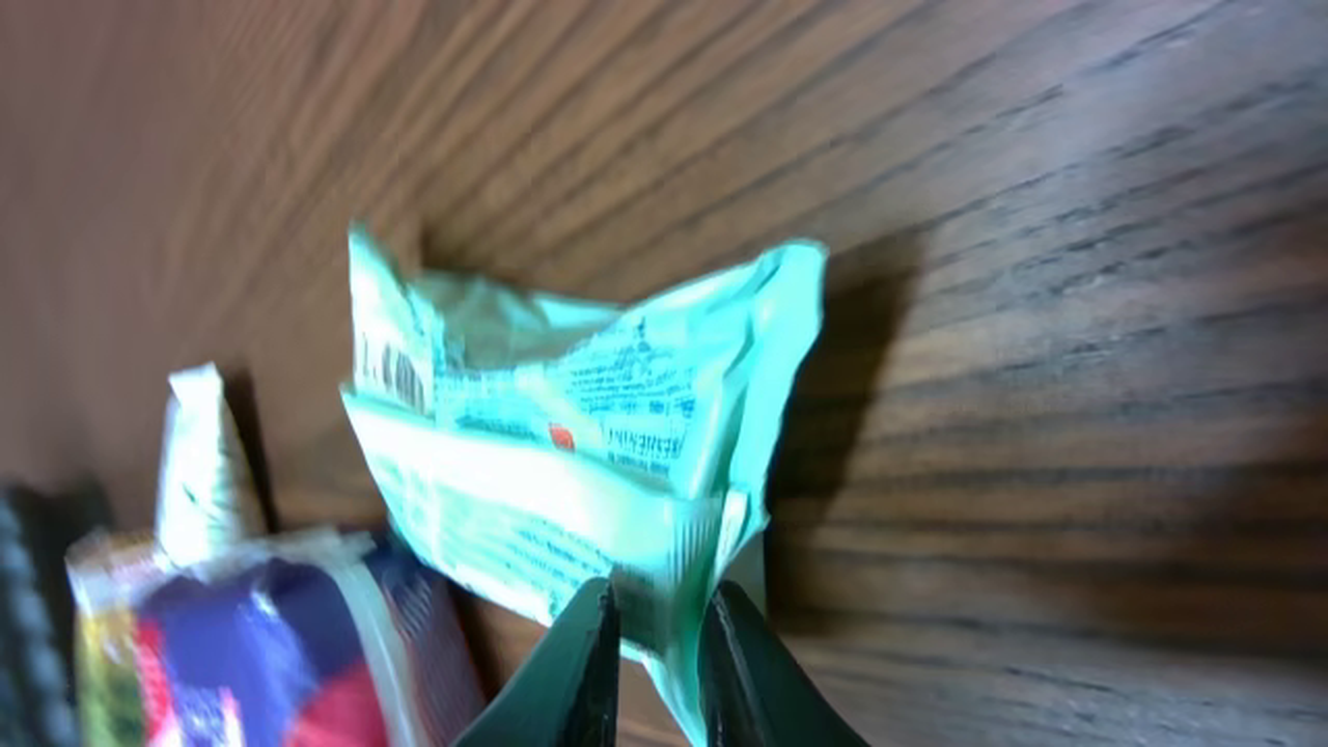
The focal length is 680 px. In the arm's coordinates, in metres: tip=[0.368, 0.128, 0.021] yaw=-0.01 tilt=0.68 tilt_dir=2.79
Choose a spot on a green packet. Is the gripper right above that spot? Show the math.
Green packet: pixel (565, 418)
Spot straight below the gripper: (675, 603)
Offset right in the picture ≈ -0.028 m
Offset up in the picture ≈ 0.022 m
Picture right, in the arm's axes = (cos(yaw), sin(yaw)) = (cos(-0.01), sin(-0.01)) = (1.000, -0.010)
Picture up, in the arm's axes = (-sin(yaw), cos(yaw)) = (0.010, 1.000)
Move = offset right × picture right + offset up × picture up = -0.028 × (1.000, -0.010) + 0.022 × (0.010, 1.000) = (-0.028, 0.022) m
New position = tip + move = (0.368, 0.128) + (-0.028, 0.022) = (0.340, 0.150) m
Distance to move = √((-0.028)² + 0.022²) = 0.036 m
Lined up (within 0.02 m)? 0.036 ≥ 0.02, so no
